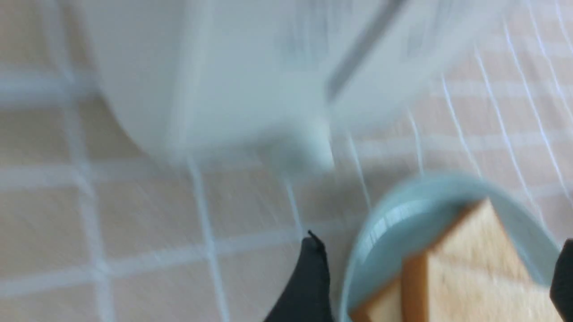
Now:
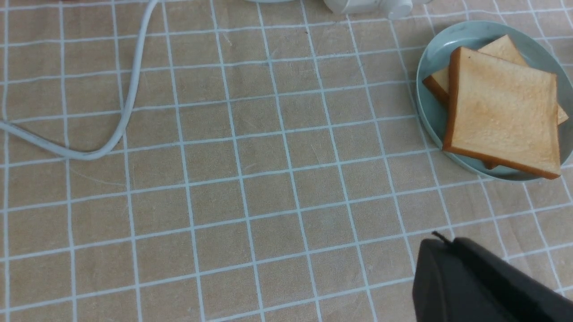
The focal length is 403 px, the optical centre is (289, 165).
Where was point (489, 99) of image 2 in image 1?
out of view
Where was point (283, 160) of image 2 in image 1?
out of view
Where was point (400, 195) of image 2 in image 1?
out of view
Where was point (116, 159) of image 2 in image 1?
out of view
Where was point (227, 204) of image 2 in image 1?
out of view
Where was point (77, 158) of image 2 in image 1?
out of view
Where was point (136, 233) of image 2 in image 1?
out of view
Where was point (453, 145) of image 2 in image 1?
out of view
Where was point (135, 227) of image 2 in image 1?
out of view
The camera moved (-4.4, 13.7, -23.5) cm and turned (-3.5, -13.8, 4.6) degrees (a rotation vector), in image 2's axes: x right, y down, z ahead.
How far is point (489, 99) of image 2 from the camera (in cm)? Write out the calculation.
Same point in image 1: out of view, so can't triangulate
Estimated depth ≈ 41.2 cm
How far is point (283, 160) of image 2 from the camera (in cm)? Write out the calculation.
Same point in image 1: out of view, so can't triangulate
Estimated depth ≈ 38.2 cm
